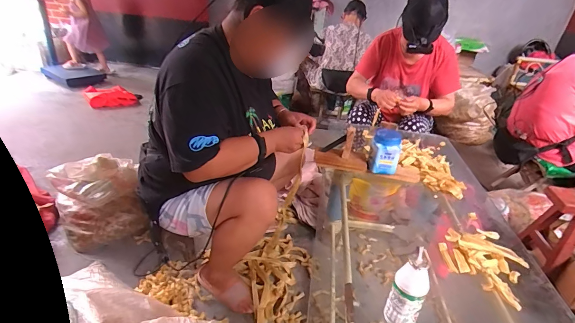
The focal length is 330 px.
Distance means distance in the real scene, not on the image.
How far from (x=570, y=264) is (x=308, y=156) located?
40.17 inches

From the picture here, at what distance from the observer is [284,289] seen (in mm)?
1107

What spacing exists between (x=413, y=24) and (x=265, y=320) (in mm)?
1209

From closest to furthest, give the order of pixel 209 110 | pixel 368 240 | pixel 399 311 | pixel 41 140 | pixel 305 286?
1. pixel 399 311
2. pixel 209 110
3. pixel 305 286
4. pixel 368 240
5. pixel 41 140

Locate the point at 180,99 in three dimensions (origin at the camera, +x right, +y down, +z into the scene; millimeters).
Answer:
(-268, -154, 818)

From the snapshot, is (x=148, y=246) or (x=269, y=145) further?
(x=148, y=246)

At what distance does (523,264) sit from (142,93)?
2.488 metres

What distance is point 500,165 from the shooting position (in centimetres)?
193.1

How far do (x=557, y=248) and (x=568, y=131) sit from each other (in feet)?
2.067

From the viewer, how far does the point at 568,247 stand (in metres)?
1.031

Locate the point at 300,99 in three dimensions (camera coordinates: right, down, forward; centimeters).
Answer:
(10.2, -48.1, 256.1)

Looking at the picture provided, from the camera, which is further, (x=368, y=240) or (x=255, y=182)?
(x=368, y=240)

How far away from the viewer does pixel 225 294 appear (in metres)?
1.041

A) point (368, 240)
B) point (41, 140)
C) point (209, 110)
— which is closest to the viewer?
point (209, 110)

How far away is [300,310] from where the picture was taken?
105.0cm

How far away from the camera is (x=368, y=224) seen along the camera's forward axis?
1.355 metres

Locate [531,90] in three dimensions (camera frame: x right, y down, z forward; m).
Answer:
(1.120, -0.329, 1.505)

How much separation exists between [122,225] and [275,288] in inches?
24.09

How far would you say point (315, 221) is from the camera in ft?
4.385

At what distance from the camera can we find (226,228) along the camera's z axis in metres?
0.902

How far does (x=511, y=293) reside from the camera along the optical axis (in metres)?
0.631

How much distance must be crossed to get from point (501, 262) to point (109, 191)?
120.6 cm

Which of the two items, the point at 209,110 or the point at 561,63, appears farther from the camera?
the point at 561,63
